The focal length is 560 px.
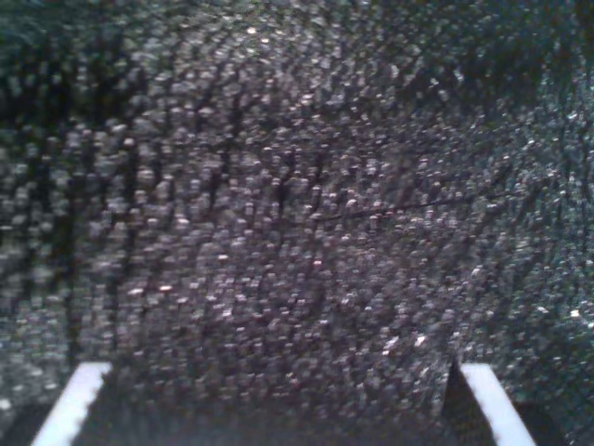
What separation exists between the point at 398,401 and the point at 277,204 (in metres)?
0.098

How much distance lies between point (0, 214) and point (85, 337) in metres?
0.066

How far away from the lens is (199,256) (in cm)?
24.2

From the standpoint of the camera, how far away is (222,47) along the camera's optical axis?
27.8 cm

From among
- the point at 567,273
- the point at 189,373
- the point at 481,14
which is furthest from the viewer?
the point at 481,14

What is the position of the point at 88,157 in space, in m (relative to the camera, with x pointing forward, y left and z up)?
(0.253, 0.093, 0.031)

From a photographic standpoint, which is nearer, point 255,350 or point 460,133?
point 255,350

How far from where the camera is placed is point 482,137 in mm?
276

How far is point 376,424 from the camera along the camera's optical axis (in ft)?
0.769

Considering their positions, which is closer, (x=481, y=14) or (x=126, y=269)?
(x=126, y=269)

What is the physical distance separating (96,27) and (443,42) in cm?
17.2

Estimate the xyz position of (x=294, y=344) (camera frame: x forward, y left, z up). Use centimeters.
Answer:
(23.6, 0.1, -4.9)

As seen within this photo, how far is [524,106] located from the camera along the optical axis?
11.24 inches

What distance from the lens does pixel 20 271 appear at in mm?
238

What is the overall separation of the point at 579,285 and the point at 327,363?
121 mm

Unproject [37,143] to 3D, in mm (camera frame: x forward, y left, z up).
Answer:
(253, 115, 37)

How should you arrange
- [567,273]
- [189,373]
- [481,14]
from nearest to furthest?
1. [189,373]
2. [567,273]
3. [481,14]

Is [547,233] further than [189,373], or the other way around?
[547,233]

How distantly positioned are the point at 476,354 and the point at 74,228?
180 millimetres

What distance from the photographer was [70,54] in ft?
0.882

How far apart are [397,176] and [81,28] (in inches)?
6.59

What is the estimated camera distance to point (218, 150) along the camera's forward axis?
0.260 metres

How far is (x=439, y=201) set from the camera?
26.2 cm
